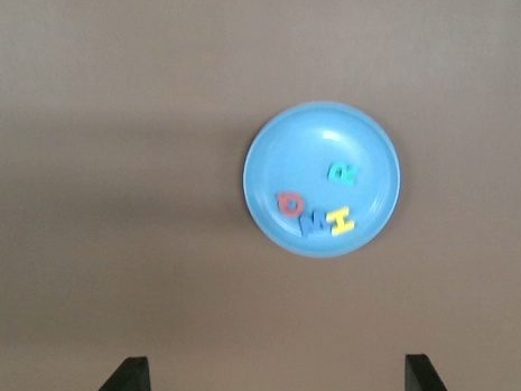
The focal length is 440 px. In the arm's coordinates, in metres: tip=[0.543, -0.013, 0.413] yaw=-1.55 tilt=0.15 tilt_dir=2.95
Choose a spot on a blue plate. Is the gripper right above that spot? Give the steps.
Blue plate: at (321, 178)
Where the gripper would land: (306, 165)
Offset right in the picture ~ 0.019 m
Offset up in the picture ~ -0.017 m
Picture right, in the arm's axes = (cos(yaw), sin(yaw)) = (cos(-1.55), sin(-1.55)) = (0.021, -1.000)
Picture up, in the arm's axes = (-sin(yaw), cos(yaw)) = (1.000, 0.021)
Move = offset right * picture right + offset up * picture up = 0.019 * (0.021, -1.000) + (-0.017) * (1.000, 0.021) = (-0.017, -0.019) m
New position = tip + move = (0.543, -0.013) + (-0.017, -0.019) = (0.526, -0.032) m
Distance to move = sqrt((-0.017)**2 + (-0.019)**2) = 0.025 m
Lined up (within 0.02 m)? 0.025 >= 0.02, so no
